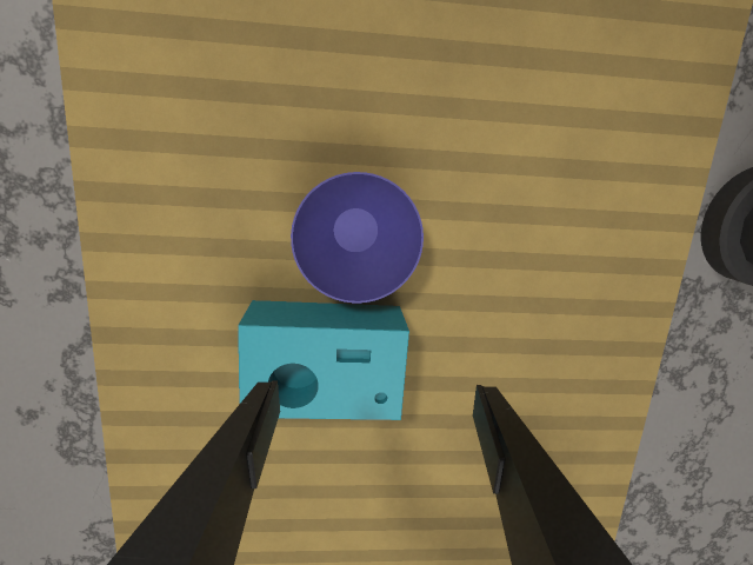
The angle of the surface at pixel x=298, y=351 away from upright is 90°.
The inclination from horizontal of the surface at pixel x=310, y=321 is 89°.
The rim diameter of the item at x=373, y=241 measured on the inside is 82 mm.
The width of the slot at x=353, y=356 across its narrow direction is 9 mm.
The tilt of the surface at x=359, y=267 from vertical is 39°.
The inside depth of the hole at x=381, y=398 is 5 mm.
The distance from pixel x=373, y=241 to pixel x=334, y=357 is 87 mm.
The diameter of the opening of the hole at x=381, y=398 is 9 mm.
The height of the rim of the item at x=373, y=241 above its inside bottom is 36 mm.
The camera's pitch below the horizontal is 73°.
